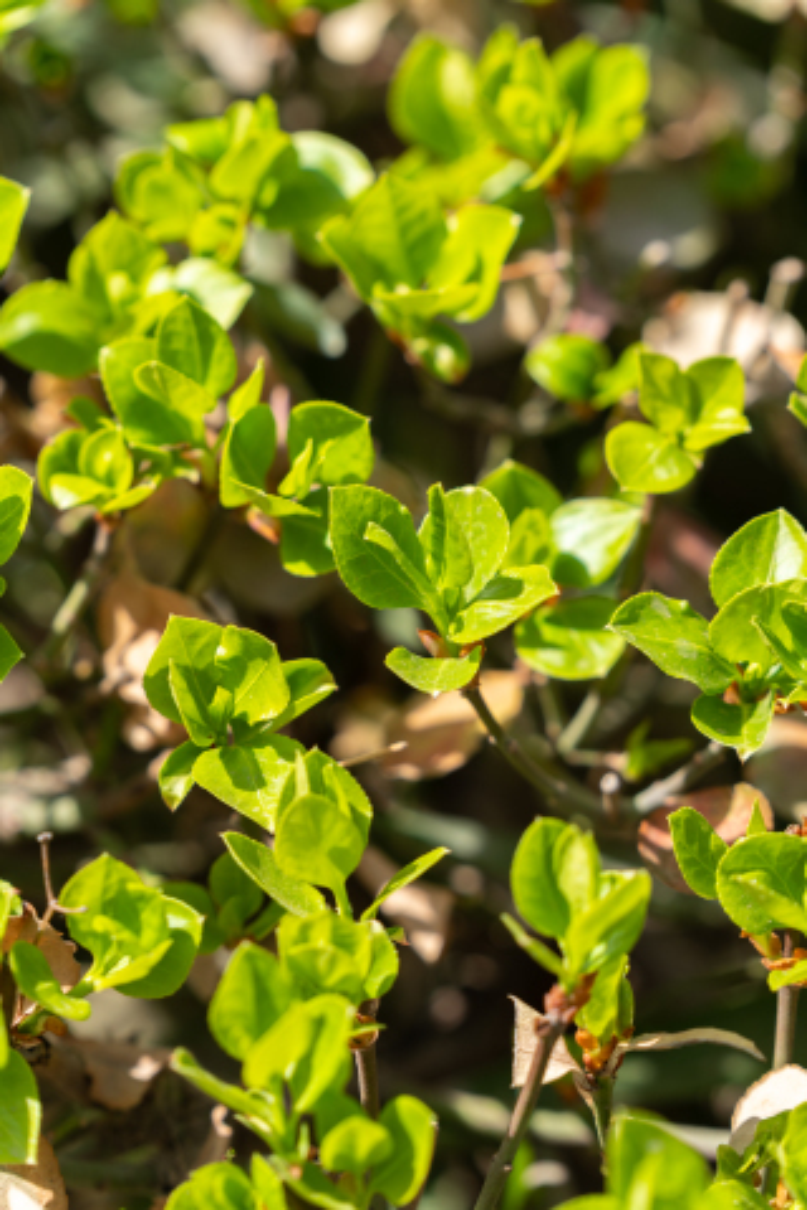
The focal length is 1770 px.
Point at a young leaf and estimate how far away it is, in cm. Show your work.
Location: (674, 639)
Edge pixels: (626, 603), (730, 684)
Apparent span = √((730 − 626)² + (684 − 603)²) = 132 px
Physical span ≈ 2.4 cm
Depth = focal length × physical span ÷ apparent span = 1770 × 2.4 ÷ 132 = 32.2 cm
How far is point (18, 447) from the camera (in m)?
0.457
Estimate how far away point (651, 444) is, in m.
0.357
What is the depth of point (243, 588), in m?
0.448
